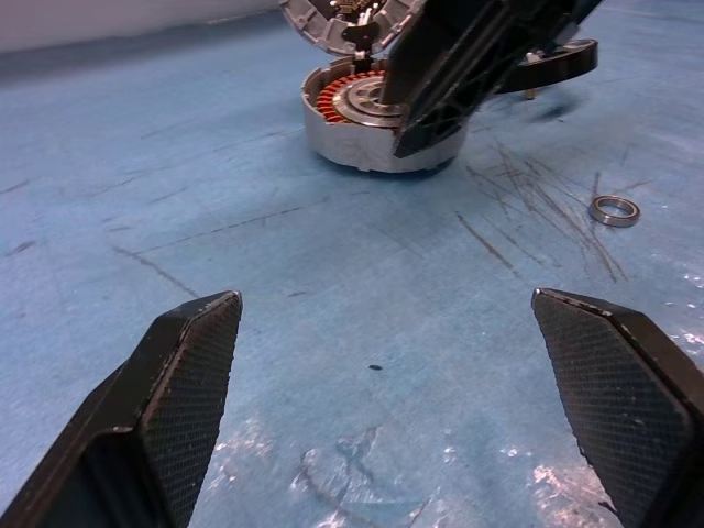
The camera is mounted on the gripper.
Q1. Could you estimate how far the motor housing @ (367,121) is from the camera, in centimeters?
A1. Roughly 21.9 cm

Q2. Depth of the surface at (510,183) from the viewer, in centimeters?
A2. Roughly 22.1 cm

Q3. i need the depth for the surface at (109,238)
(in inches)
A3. Roughly 8.0 in

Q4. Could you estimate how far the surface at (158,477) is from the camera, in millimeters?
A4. Roughly 63 mm

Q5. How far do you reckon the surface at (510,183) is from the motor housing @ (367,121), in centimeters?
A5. Roughly 7.9 cm

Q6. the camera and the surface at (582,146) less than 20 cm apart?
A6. Nope

